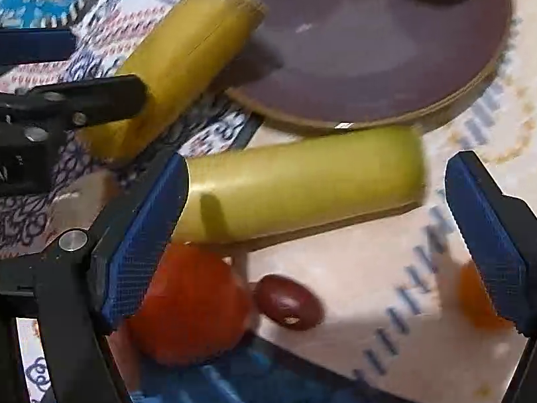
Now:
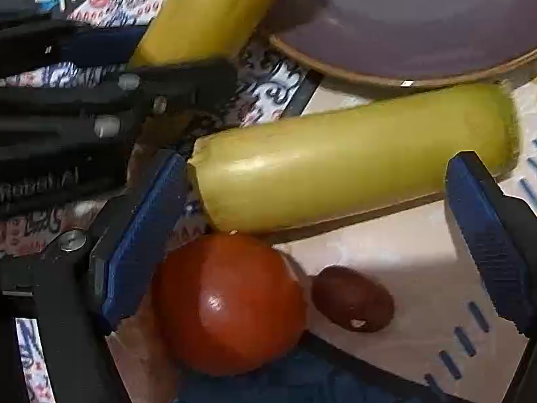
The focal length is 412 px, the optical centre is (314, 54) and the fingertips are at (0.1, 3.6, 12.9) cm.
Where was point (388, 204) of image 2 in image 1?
[316, 224]
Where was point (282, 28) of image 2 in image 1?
[237, 81]
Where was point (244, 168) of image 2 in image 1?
[198, 189]
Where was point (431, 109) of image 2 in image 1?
[353, 147]
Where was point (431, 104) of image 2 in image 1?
[353, 143]
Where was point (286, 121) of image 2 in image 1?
[232, 153]
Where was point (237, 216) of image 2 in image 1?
[191, 229]
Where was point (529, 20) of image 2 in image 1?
[445, 73]
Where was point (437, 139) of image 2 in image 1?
[358, 173]
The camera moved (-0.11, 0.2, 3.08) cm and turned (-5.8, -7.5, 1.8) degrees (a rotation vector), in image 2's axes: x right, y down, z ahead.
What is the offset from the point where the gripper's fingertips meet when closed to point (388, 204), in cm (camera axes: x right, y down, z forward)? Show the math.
Same point in image 1: (316, 224)
Lens distortion: too large to triangulate
Estimated depth ≈ 12.7 cm
Right of the camera ≈ 2.4 cm
Down from the camera ≈ 4.9 cm
Offset = (right, down, depth) − fingertips = (2.4, 4.9, 12.7) − (0.1, 3.6, 12.9) = (2.3, 1.3, -0.2) cm
Between the fingers? maybe
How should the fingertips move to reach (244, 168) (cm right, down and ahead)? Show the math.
Same point in image 1: (198, 189)
Lens distortion: too large to triangulate
Estimated depth ≈ 11.7 cm
Right of the camera = (x − centre x) × depth ÷ focal length = (244 − 314) × 11.7 ÷ 412 = -2.0 cm
Down from the camera = (y − centre y) × depth ÷ focal length = (168 − 54) × 11.7 ÷ 412 = 3.2 cm
Offset = (right, down, depth) − fingertips = (-2.0, 3.2, 11.7) − (0.1, 3.6, 12.9) = (-2.1, -0.4, -1.2) cm
Between the fingers? maybe
